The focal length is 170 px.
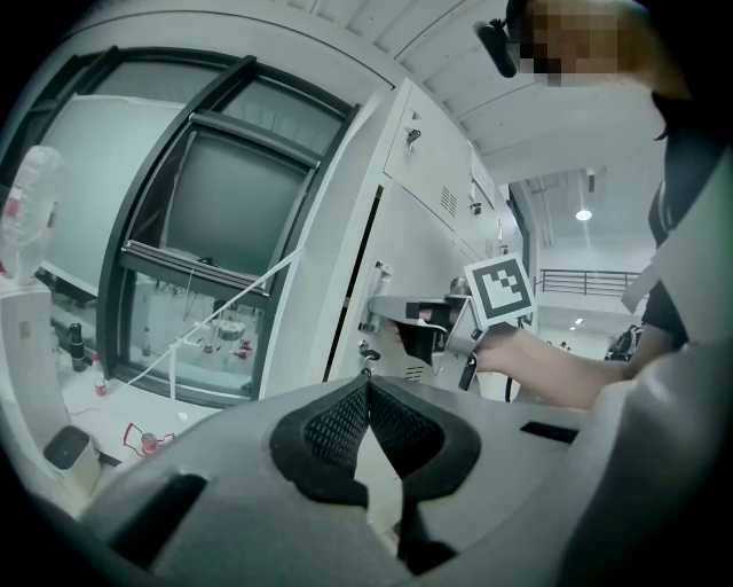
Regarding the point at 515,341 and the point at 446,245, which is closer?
the point at 515,341

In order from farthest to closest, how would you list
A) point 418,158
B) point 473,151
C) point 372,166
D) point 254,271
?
point 254,271 > point 473,151 > point 418,158 > point 372,166

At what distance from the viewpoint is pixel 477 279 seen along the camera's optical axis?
15.1 cm

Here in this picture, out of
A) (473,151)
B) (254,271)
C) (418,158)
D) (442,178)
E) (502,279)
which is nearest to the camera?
(502,279)

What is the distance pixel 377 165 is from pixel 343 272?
21.6 centimetres

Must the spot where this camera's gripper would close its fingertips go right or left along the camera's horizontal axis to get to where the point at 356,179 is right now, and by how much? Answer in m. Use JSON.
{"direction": "left", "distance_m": 0.028}

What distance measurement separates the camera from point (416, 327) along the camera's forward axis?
231 millimetres

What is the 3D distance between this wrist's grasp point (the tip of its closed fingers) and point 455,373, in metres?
0.113

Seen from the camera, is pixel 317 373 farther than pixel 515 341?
Yes

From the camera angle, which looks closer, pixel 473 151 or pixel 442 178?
pixel 442 178

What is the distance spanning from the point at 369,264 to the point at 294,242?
702 millimetres

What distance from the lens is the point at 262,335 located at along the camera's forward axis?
30.97 inches

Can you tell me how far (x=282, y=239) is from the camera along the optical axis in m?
0.839

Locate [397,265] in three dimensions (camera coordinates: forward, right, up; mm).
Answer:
(318, 58, 46)

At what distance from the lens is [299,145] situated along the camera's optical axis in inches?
31.95

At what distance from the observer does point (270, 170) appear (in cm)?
81.6

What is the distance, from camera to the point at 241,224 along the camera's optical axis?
78.5 cm

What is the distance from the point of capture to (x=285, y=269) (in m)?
0.813

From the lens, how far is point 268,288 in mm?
788

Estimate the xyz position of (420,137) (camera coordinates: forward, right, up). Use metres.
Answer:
(0.347, 0.138, 0.393)

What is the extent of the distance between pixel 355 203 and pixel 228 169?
103.6cm

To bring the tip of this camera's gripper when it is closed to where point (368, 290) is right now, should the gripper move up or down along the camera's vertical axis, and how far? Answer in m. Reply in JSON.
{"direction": "up", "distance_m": 0.053}

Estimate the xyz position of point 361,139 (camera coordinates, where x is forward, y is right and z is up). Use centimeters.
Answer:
(42.2, -1.7, 45.2)

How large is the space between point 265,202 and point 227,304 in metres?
0.652

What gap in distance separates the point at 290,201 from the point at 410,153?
811 millimetres

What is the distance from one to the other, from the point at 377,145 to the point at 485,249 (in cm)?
49.6

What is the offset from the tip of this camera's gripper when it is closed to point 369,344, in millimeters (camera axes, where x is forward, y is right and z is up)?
(173, -4, -38)
